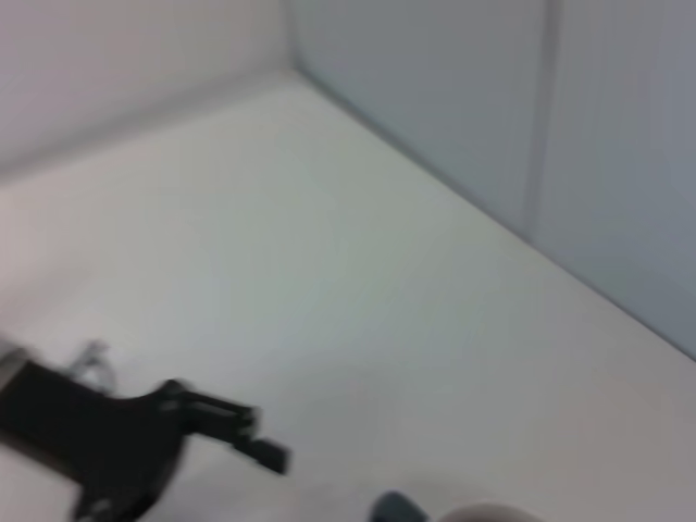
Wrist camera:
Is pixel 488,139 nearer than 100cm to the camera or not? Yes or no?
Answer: yes
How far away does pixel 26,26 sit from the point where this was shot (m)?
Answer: I'd estimate 0.633m.
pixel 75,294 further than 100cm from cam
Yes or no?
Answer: no
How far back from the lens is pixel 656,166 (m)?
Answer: About 0.430m.
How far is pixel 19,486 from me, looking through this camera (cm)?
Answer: 43.3cm or so.
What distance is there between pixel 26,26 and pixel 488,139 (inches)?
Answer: Roughly 17.7in in a straight line.
